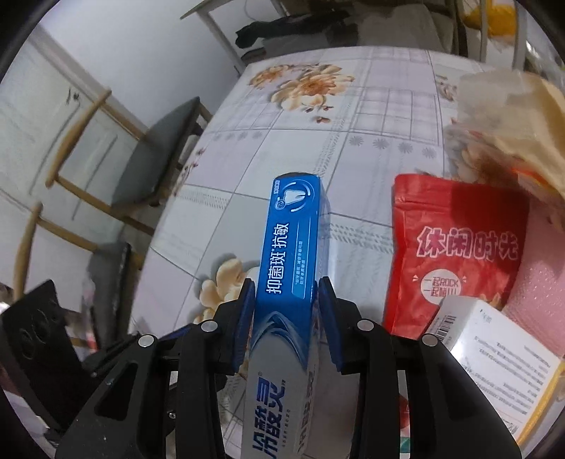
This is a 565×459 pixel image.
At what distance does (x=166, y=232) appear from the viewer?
24.8cm

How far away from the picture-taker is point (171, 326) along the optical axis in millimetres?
190

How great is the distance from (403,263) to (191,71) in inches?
60.81

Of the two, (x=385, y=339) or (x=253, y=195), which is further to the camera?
(x=253, y=195)

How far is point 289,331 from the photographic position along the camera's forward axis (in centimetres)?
10.3

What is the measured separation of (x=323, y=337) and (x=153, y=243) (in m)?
0.24

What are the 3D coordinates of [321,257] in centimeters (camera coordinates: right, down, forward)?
(2.0, 1.5, 13.1)

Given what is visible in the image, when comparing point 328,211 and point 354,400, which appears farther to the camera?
point 328,211

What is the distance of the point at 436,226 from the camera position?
0.13 m

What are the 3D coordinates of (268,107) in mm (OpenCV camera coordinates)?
(-30, -182, 278)

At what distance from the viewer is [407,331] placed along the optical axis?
117 millimetres

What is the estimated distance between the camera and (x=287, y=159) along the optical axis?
0.22 metres

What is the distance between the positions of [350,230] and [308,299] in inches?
3.01

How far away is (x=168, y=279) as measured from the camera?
0.707ft

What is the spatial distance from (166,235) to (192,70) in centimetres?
137.8

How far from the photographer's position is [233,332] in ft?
0.26

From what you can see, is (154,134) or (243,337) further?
(154,134)

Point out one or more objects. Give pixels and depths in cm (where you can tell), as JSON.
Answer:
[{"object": "blue toothpaste box", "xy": [288, 282], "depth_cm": 11.4}, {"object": "white carton", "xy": [494, 357]}, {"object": "red snack pouch", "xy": [459, 254], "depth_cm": 12.0}, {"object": "flowered table", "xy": [353, 117], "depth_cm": 21.1}]
